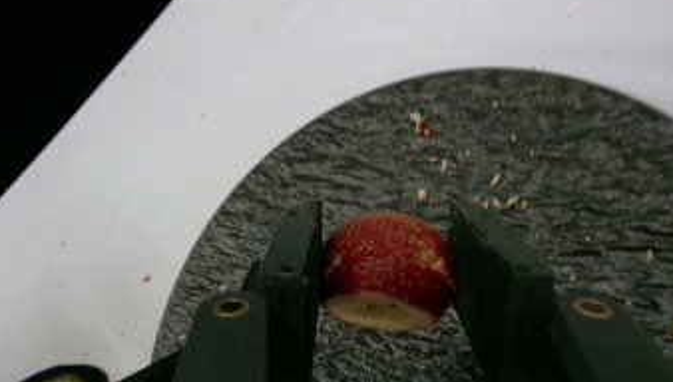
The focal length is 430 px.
> If I'm looking through this camera, how far away is the spot at (550, 52)?
18.8cm
> Compute the depth of the spot at (452, 257) in camera coordinates.
9.8cm
> The spot at (168, 154) or the spot at (34, 215), which one's closer?
the spot at (168, 154)
> depth from camera for the spot at (200, 42)
37.0cm
> Find the depth of the spot at (241, 265).
19.1cm
> Tell me if the spot at (309, 128) is beyond 40cm from the camera.
no
